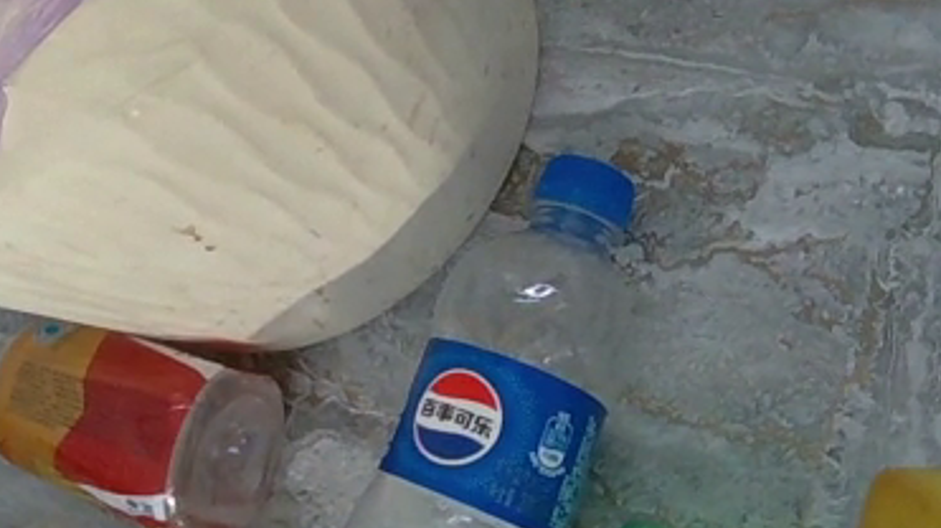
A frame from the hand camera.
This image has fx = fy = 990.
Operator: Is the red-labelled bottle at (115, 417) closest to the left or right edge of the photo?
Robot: Left.
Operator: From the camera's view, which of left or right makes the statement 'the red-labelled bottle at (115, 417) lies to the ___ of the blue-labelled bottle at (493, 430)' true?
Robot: Left.
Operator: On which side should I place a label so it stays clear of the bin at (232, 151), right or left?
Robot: Right.
